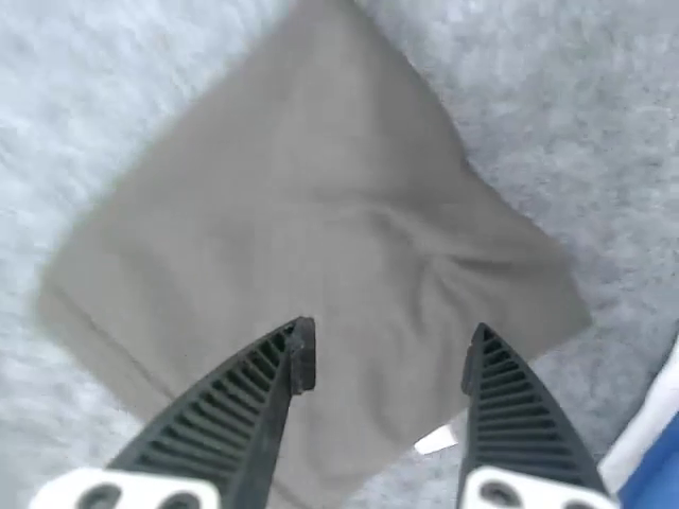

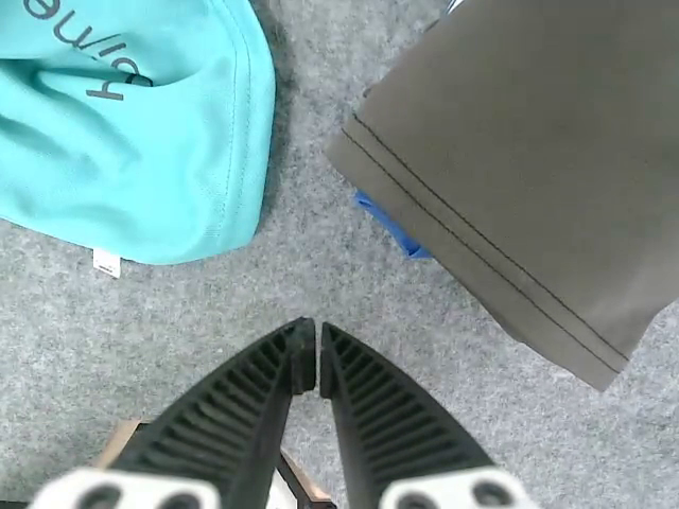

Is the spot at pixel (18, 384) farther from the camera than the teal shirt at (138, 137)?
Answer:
yep
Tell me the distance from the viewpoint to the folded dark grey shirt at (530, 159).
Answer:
The folded dark grey shirt at (530, 159) is at a depth of 17.8 centimeters.
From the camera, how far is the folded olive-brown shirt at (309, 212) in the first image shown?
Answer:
The folded olive-brown shirt at (309, 212) in the first image shown appears at a camera distance of 20.8 centimeters.
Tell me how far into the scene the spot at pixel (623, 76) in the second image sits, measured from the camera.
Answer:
Relative to the camera, the spot at pixel (623, 76) in the second image sits at a depth of 17.5 centimeters.
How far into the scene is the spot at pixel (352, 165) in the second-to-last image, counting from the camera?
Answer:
Seen from the camera, the spot at pixel (352, 165) in the second-to-last image lies at a depth of 20.3 centimeters.
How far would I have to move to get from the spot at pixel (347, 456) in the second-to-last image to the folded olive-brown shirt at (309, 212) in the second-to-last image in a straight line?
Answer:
The real-world distance between the spot at pixel (347, 456) in the second-to-last image and the folded olive-brown shirt at (309, 212) in the second-to-last image is approximately 11.9 centimeters.
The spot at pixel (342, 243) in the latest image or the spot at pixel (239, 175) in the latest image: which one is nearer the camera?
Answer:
Of the spot at pixel (342, 243) in the latest image and the spot at pixel (239, 175) in the latest image, the lower depth value goes to the spot at pixel (239, 175) in the latest image.
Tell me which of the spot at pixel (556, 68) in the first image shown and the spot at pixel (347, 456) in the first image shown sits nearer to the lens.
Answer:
Between the spot at pixel (556, 68) in the first image shown and the spot at pixel (347, 456) in the first image shown, the one more in the foreground is the spot at pixel (556, 68) in the first image shown.
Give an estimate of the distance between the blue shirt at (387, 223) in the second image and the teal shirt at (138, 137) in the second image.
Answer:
Measured in 3D, the distance from the blue shirt at (387, 223) in the second image to the teal shirt at (138, 137) in the second image is 11.4 centimeters.
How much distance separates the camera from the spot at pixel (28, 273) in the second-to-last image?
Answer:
The estimated depth of the spot at pixel (28, 273) in the second-to-last image from the camera is 21.7 centimeters.
